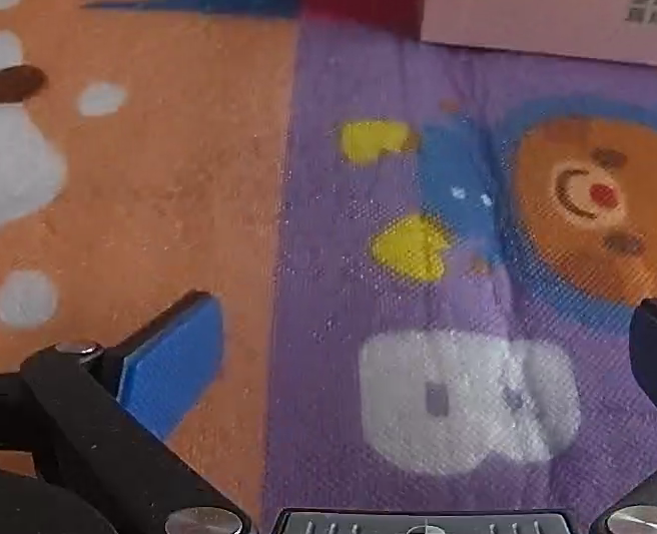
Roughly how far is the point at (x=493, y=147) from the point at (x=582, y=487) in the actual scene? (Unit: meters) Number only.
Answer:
0.115
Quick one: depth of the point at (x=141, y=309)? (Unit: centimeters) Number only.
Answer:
17.1
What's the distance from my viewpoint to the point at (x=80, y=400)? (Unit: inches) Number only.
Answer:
3.5
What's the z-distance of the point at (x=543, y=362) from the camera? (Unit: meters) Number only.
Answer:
0.169
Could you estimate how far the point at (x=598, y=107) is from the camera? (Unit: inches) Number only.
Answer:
9.6
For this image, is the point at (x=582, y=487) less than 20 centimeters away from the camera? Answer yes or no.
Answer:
Yes
